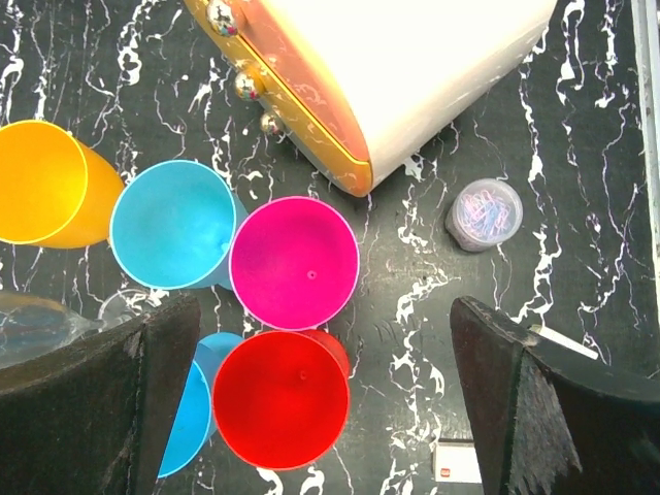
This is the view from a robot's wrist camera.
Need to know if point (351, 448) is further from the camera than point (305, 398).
Yes
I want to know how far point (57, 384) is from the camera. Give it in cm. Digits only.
7.8
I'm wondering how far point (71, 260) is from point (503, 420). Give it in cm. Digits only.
47.4
